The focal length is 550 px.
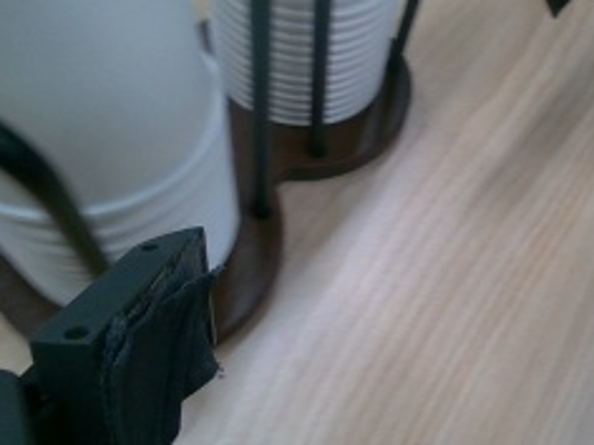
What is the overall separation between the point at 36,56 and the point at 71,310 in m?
0.057

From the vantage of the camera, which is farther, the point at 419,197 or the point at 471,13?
the point at 471,13

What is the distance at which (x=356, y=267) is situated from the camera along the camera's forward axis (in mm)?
219

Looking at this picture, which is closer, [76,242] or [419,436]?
[76,242]

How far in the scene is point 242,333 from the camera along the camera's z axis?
0.203 metres

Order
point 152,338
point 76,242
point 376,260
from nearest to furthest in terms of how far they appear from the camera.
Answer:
point 152,338
point 76,242
point 376,260

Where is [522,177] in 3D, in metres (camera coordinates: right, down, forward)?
(0.105, -0.021, 0.246)

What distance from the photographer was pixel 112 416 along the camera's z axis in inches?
2.74

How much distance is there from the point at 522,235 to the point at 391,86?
0.302 feet

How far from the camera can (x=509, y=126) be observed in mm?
262

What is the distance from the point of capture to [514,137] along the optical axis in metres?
0.259

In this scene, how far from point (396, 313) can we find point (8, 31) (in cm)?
15.4

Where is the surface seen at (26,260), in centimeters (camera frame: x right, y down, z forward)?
(-7.6, 1.1, 16.6)

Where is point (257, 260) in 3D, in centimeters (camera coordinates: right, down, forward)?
(-1.4, 1.4, 20.7)

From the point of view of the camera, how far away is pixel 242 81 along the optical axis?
231 millimetres

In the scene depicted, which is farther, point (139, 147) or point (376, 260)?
point (376, 260)

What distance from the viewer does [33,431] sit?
65 mm

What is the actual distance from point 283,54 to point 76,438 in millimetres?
165

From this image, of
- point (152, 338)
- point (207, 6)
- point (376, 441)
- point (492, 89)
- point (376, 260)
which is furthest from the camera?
point (207, 6)

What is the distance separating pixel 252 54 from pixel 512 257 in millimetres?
139

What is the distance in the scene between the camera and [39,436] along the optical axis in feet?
0.216

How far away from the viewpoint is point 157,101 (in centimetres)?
13.1

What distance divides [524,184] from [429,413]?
0.387 feet
